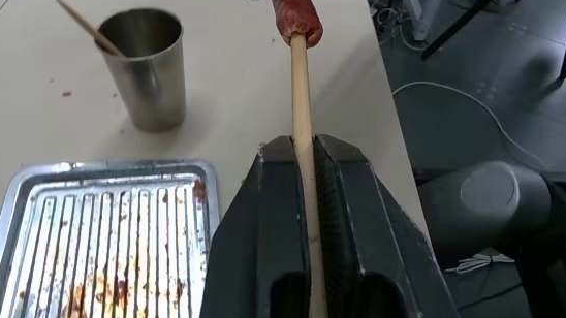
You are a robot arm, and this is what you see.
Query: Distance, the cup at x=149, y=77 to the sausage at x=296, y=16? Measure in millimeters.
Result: ~181 millimeters
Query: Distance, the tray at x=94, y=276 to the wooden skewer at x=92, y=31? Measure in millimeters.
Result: ~157 millimeters
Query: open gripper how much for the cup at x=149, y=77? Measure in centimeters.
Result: ~5.0 centimeters
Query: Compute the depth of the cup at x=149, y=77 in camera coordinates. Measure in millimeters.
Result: ~283 millimeters
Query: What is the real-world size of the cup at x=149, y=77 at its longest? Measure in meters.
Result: ~0.090 meters
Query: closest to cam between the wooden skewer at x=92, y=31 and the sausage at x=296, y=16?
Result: the sausage
